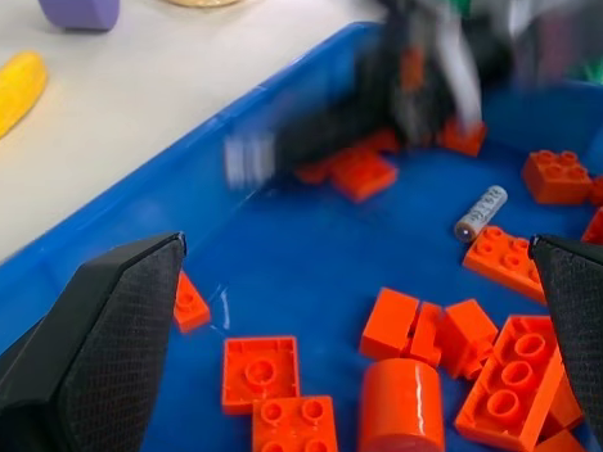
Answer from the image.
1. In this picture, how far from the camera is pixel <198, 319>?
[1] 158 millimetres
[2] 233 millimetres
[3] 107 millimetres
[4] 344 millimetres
2
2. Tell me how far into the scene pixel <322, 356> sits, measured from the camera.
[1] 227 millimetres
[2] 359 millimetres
1
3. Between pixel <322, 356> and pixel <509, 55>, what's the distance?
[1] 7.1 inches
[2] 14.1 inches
1
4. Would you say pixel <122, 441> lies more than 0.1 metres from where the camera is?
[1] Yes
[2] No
2
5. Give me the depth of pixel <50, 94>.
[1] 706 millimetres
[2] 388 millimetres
2
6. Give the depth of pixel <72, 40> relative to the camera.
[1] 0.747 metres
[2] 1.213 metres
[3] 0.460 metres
3
